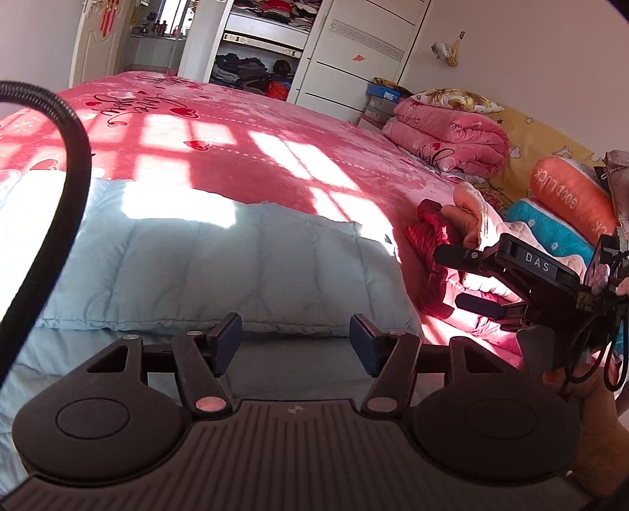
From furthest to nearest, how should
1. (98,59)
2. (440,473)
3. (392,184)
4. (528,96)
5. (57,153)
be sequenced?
1. (98,59)
2. (528,96)
3. (392,184)
4. (57,153)
5. (440,473)

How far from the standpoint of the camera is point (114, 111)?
51.4 centimetres

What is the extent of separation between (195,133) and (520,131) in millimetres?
1443

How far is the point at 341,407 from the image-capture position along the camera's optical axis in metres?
0.061

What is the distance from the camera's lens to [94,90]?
633 millimetres

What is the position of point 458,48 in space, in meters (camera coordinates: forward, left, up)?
(1.501, -1.119, 1.455)

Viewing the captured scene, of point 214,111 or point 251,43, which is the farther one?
point 251,43

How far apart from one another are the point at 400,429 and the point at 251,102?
110.8 cm

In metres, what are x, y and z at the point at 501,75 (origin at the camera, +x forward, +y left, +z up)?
(1.205, -1.182, 1.053)

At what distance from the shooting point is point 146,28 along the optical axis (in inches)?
138.64

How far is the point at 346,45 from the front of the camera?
1.922 m

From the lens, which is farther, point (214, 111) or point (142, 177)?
point (214, 111)

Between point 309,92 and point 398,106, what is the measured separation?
3.218 feet

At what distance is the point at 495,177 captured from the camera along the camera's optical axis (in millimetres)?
1176

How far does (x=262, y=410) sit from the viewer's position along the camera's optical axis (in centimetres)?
6.0

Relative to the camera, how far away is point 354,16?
176.9 centimetres

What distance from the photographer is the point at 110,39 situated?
5.071 feet

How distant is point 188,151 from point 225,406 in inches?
18.58

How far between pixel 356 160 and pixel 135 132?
1.739ft

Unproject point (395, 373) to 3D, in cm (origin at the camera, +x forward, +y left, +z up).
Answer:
(7.5, -2.6, -3.3)

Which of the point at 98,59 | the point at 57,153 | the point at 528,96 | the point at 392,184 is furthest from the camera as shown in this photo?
the point at 98,59

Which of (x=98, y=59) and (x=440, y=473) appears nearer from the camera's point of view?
(x=440, y=473)

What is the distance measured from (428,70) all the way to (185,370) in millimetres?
2485
